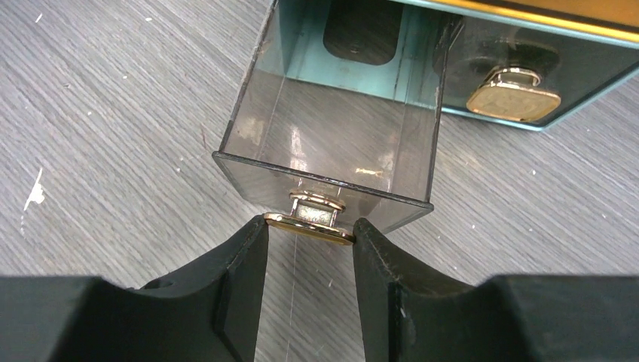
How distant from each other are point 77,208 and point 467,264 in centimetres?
21.2

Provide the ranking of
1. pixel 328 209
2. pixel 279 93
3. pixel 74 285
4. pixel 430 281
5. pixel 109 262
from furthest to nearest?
pixel 279 93
pixel 109 262
pixel 328 209
pixel 430 281
pixel 74 285

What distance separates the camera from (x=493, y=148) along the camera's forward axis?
0.20 metres

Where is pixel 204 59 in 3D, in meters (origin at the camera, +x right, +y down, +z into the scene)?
(-0.070, -0.079, 0.205)

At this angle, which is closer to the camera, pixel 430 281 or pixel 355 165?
pixel 430 281

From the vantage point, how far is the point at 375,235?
0.12 metres

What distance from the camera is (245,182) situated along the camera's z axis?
144 millimetres

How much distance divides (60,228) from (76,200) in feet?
0.05

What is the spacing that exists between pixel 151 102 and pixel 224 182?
0.07 meters

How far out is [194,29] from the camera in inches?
8.35

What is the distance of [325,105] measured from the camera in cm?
19.9

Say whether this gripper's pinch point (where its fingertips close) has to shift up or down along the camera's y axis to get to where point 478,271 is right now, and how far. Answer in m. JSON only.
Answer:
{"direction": "down", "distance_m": 0.028}

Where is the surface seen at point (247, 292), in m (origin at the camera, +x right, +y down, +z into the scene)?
(-0.021, 0.034, 0.103)

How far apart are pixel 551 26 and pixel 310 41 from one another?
0.13m

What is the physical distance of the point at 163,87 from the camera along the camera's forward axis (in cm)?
19.8

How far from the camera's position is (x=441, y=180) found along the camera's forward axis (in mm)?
187

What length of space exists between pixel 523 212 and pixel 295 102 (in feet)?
0.48

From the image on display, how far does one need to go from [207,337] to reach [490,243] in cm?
16.2

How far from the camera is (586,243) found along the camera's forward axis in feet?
0.59

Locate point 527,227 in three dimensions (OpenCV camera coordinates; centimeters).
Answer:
(11.8, 2.4, 18.1)

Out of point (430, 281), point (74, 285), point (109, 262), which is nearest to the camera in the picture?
point (74, 285)

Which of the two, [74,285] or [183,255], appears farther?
[183,255]

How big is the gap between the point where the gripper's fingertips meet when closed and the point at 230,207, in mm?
52

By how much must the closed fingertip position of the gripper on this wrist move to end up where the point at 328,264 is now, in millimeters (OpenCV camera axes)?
(10, 23, 21)

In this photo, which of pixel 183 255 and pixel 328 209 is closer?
pixel 328 209

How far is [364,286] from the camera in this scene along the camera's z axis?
116mm

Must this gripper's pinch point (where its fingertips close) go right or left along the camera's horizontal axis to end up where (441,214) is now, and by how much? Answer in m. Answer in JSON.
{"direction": "right", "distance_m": 0.073}
